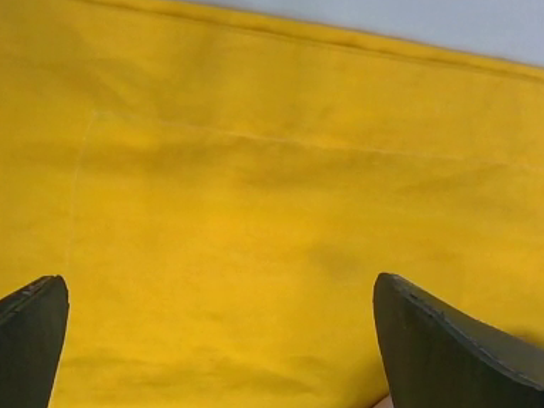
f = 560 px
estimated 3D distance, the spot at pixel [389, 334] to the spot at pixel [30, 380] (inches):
3.4
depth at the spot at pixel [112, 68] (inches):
8.5
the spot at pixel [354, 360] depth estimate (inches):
12.2
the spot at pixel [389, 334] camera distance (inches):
5.5
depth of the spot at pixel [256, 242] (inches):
10.4
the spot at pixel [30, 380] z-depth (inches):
4.6
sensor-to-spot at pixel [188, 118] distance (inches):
9.2
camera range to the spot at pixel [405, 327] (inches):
5.0
